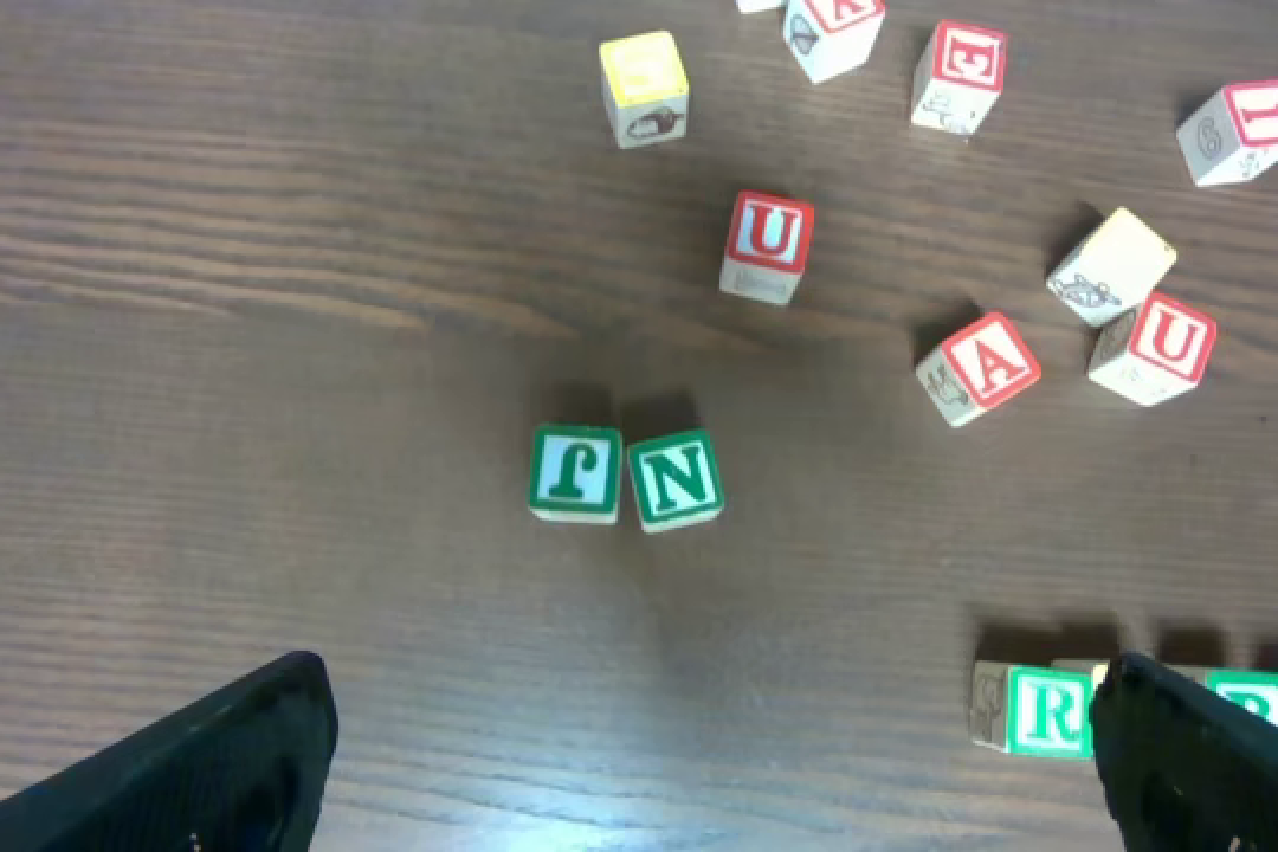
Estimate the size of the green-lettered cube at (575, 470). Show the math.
True size ≈ 3.4 cm
Edge pixels: (572, 523), (579, 426)
Apparent size = √((579 − 572)² + (523 − 426)²) = 97 px
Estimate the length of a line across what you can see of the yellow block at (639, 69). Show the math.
True size ≈ 2.9 cm
Edge pixels: (607, 76), (679, 61)
Apparent size = √((679 − 607)² + (76 − 61)²) = 74 px
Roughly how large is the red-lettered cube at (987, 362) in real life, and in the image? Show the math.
True size ≈ 3.9 cm
Edge pixels: (933, 398), (1023, 340)
Apparent size = √((1023 − 933)² + (398 − 340)²) = 107 px
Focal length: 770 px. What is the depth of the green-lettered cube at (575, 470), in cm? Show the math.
Distance = focal length × true size ÷ apparent size = 770 × 3.4 ÷ 97 = 27.0 cm
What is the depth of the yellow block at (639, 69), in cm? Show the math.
Distance = focal length × true size ÷ apparent size = 770 × 2.9 ÷ 74 = 30.2 cm
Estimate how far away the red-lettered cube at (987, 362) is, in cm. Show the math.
Distance = focal length × true size ÷ apparent size = 770 × 3.9 ÷ 107 = 28.1 cm
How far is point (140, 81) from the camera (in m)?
0.32
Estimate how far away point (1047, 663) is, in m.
0.29
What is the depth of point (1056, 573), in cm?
30.1
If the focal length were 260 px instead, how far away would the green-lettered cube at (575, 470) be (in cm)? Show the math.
Distance = focal length × true size ÷ apparent size = 260 × 3.4 ÷ 97 = 9.1 cm
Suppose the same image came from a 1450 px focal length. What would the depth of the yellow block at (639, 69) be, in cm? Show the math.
Distance = focal length × true size ÷ apparent size = 1450 × 2.9 ÷ 74 = 56.8 cm
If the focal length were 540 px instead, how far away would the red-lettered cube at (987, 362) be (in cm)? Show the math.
Distance = focal length × true size ÷ apparent size = 540 × 3.9 ÷ 107 = 19.7 cm
